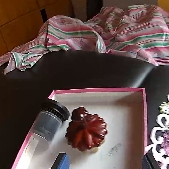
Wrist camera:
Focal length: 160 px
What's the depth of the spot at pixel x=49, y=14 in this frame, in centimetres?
I'd say 123.8 cm.

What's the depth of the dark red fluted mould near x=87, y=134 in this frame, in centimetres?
I'd say 21.2 cm.

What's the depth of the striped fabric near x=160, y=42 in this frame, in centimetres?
I'd say 51.2 cm.

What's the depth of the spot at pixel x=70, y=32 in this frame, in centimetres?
I'd say 69.0 cm.

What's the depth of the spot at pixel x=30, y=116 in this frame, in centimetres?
I'd say 34.8 cm.

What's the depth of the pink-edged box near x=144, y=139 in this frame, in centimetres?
I'd say 18.7 cm.

